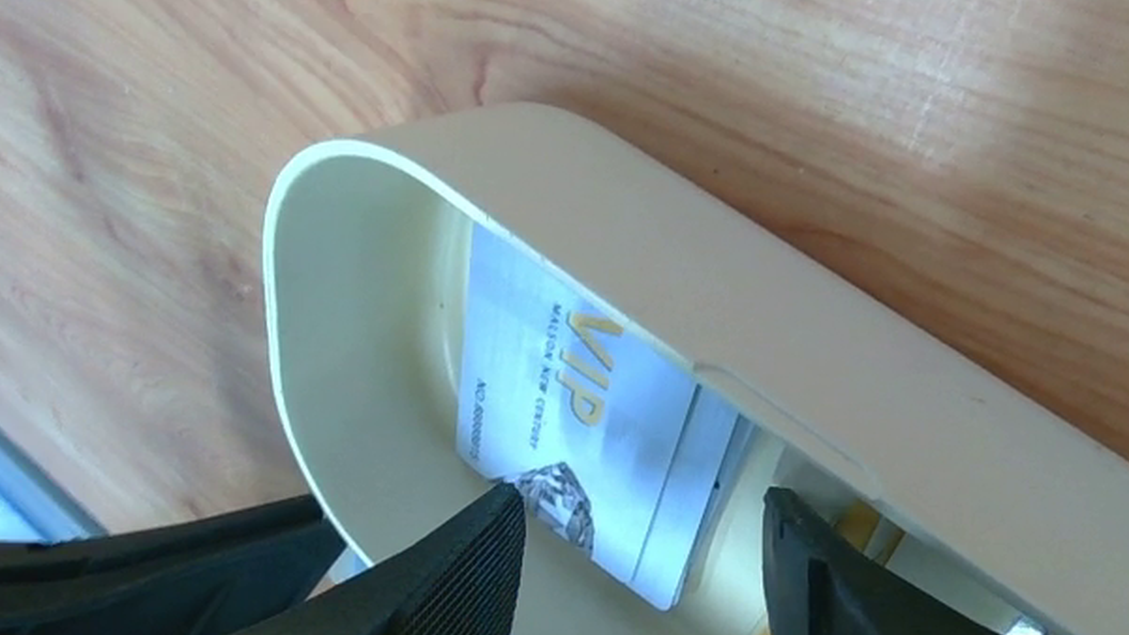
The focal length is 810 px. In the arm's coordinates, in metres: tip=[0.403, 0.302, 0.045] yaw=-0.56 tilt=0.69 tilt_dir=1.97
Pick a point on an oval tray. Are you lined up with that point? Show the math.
Oval tray: pixel (940, 463)
Going straight down, the gripper lands at: (669, 484)
Offset right in the picture ≈ 0.055 m
Offset up in the picture ≈ 0.035 m
Picture right, in the arm's axes = (cos(yaw), sin(yaw)) = (cos(-0.56), sin(-0.56)) = (0.847, -0.531)
Picture up, in the arm's axes = (-sin(yaw), cos(yaw)) = (0.531, 0.847)
Move = offset right · picture right + offset up · picture up = 0.055 · (0.847, -0.531) + 0.035 · (0.531, 0.847) = (0.065, 0.000) m
Target = tip + move = (0.403, 0.302) + (0.065, 0.000) = (0.468, 0.302) m
Length of the move = √(0.065² + 0.000²) = 0.065 m
Lined up (within 0.02 m)? 0.065 ≥ 0.02, so no
